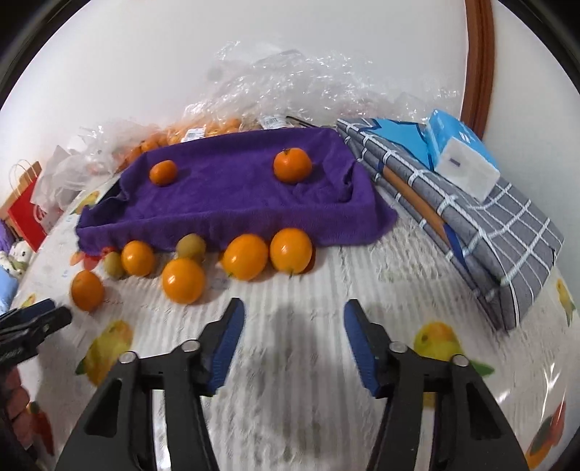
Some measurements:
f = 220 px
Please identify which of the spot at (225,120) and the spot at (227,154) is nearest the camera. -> spot at (227,154)
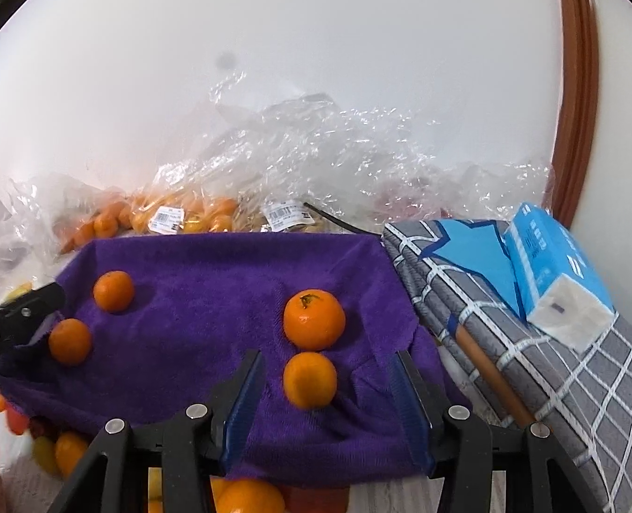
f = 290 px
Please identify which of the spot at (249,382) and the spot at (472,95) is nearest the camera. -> spot at (249,382)
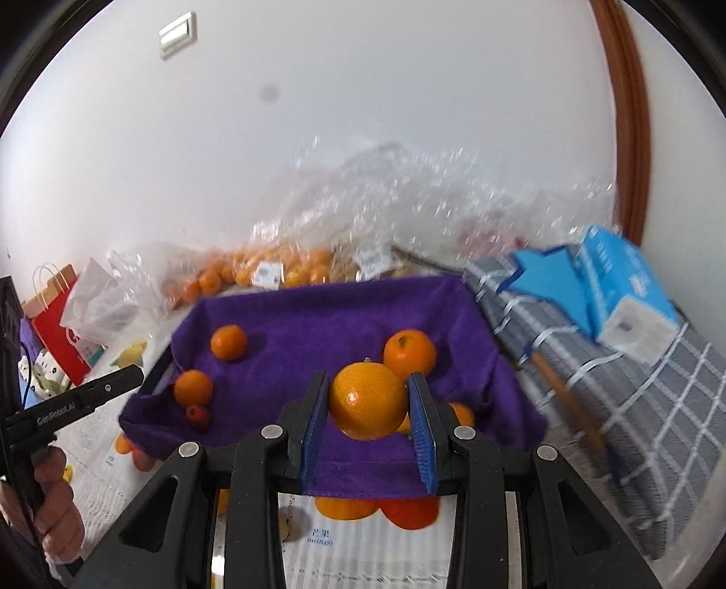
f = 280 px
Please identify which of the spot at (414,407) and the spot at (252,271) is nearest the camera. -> spot at (414,407)
